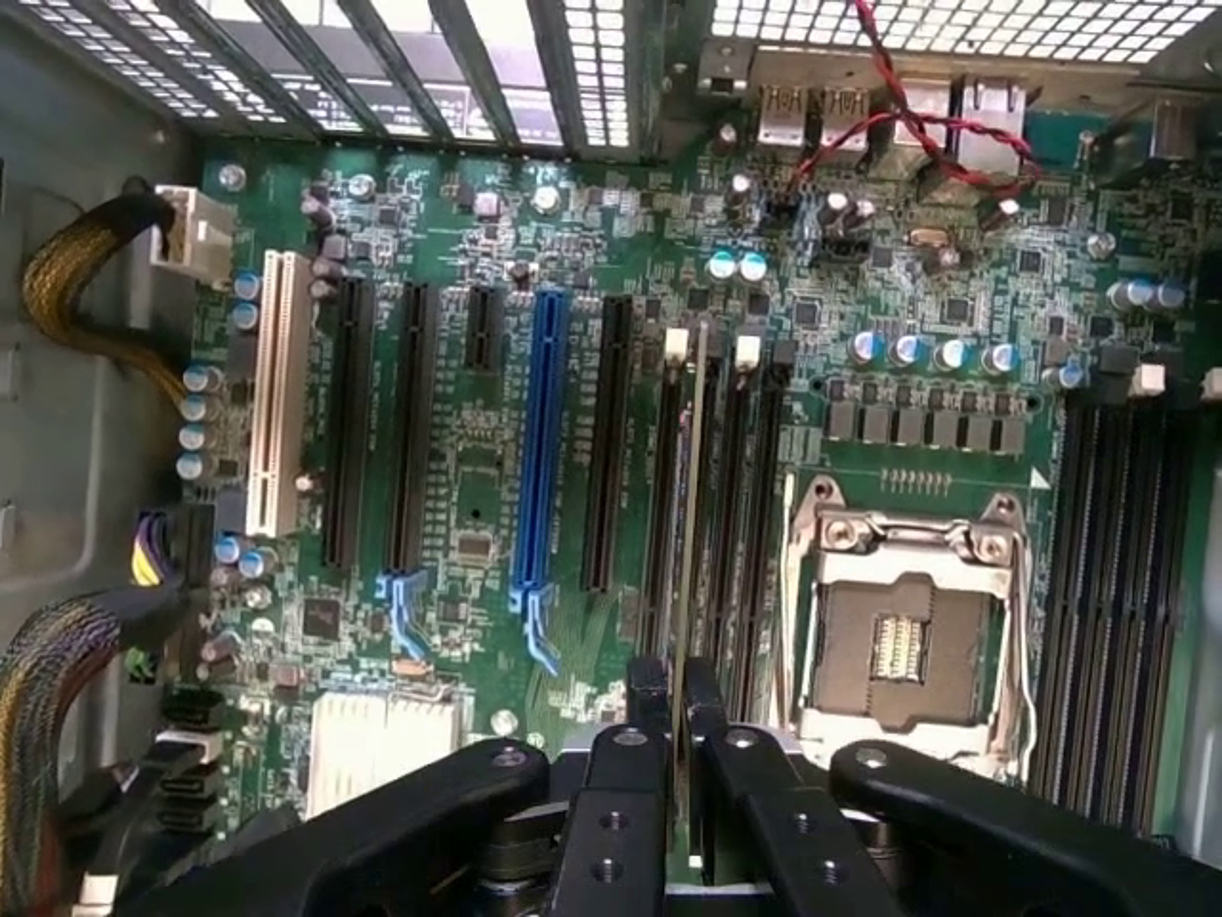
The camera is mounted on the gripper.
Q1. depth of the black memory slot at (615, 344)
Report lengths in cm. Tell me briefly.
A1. It's roughly 22.5cm from the lens.

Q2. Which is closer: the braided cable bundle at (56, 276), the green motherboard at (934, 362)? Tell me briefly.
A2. It looks like the braided cable bundle is nearer.

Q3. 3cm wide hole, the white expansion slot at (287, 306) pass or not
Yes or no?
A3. Yes.

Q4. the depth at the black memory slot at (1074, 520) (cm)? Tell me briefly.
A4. Its depth is about 22.5cm.

